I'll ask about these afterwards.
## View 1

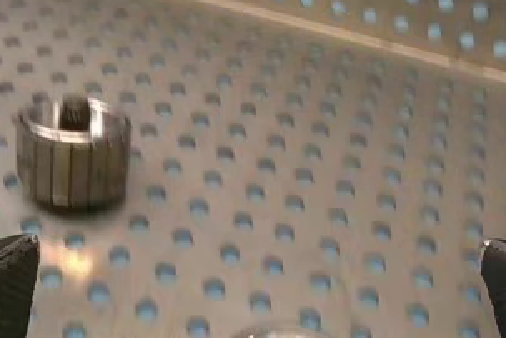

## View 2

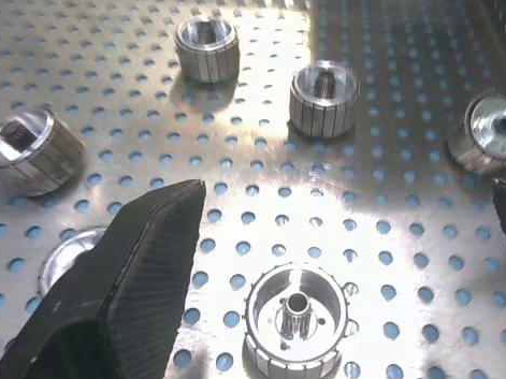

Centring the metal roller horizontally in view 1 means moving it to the right.
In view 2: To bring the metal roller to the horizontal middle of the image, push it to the right.
